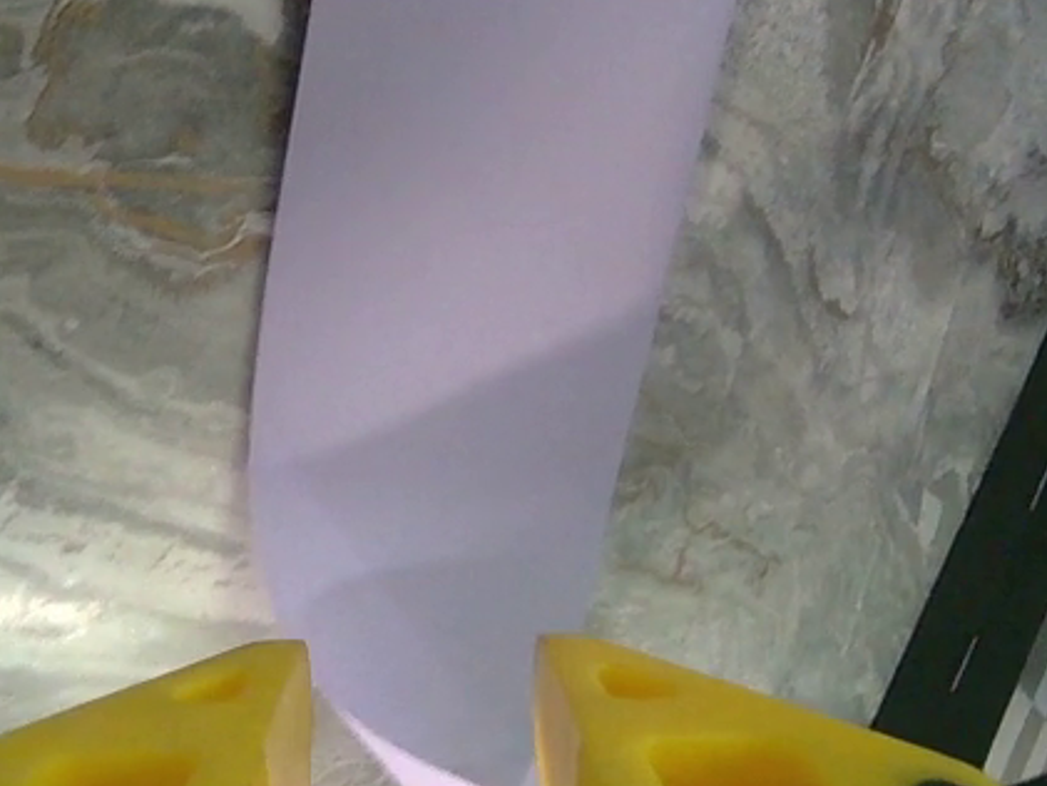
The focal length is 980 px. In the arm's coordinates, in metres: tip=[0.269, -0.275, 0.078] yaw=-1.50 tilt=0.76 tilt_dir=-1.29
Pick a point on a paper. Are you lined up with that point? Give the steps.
Paper: at (521, 21)
Spot straight below the gripper: (112, 474)
Error right in the picture ~ 0.079 m
Error up in the picture ~ 0.061 m
Picture right, in the arm's axes = (cos(yaw), sin(yaw)) = (cos(-1.50), sin(-1.50)) = (0.071, -0.997)
Picture up, in the arm's axes = (-sin(yaw), cos(yaw)) = (0.997, 0.071)
Move = error right * picture right + error up * picture up = 0.079 * (0.071, -0.997) + 0.061 * (0.997, 0.071) = (0.066, -0.074) m
Goal = tip + move = (0.269, -0.275) + (0.066, -0.074) = (0.335, -0.349) m
Distance to move = sqrt(0.066**2 + (-0.074)**2) = 0.099 m
Lined up (within 0.02 m)? 0.099 >= 0.02, so no
